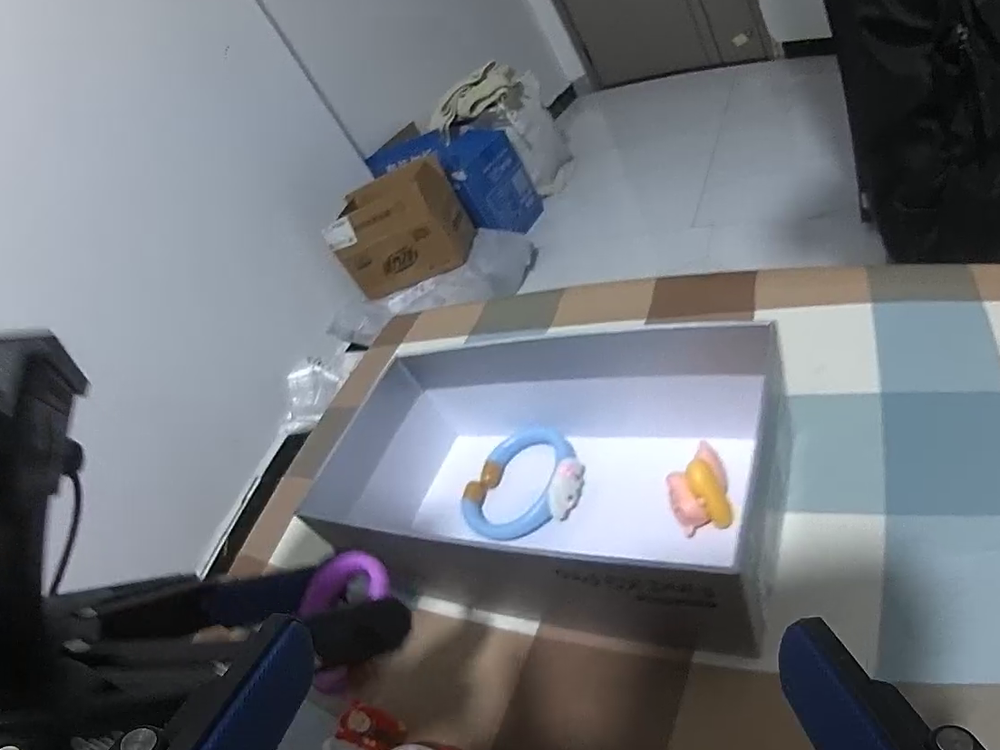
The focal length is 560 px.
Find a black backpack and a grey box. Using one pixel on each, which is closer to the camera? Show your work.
Black backpack: at (944, 141), depth ~ 27.7 cm
Grey box: at (632, 398), depth ~ 23.1 cm
Depths: 23.1 < 27.7
Closer to the camera: grey box
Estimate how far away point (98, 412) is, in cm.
74.5
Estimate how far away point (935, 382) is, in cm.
19.8
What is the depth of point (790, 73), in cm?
156.6
